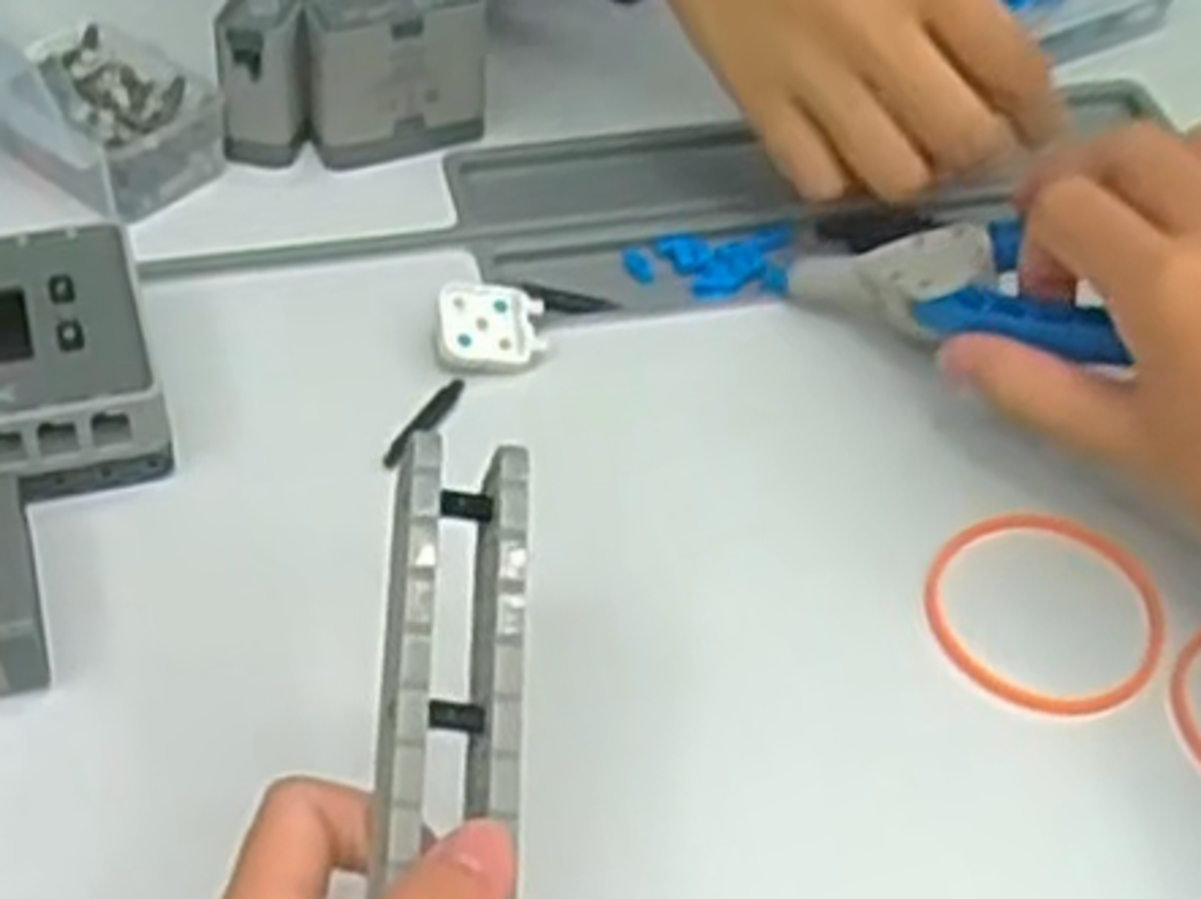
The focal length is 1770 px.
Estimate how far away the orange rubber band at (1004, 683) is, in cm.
44.8
